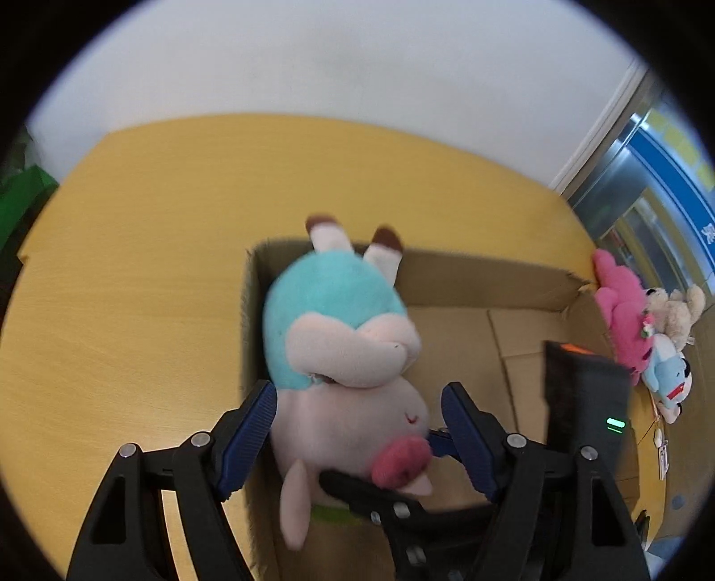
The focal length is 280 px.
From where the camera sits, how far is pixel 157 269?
23.4cm

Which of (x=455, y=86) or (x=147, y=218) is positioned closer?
(x=147, y=218)

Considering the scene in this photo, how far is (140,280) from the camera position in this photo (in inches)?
8.77

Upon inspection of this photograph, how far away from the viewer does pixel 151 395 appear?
0.179 meters

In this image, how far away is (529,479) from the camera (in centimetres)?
5.1

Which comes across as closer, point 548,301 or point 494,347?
point 494,347

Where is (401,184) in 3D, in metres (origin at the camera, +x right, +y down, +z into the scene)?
(0.070, -0.204, 0.413)

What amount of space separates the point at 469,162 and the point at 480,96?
183mm

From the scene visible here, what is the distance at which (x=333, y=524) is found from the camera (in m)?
0.166

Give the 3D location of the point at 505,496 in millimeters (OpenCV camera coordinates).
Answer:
(36, 46, 49)

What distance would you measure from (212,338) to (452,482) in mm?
252

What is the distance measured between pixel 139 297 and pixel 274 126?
1.340 ft

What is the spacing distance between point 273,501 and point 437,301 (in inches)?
9.70

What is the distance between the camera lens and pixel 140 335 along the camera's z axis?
0.652 ft

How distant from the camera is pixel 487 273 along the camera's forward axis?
0.860 ft

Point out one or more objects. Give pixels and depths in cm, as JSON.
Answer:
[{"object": "yellow table", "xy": [133, 277], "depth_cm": 22.2}, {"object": "open cardboard box", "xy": [491, 286], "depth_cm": 28.2}]

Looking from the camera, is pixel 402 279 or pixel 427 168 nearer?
pixel 402 279

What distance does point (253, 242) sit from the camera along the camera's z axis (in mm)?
282
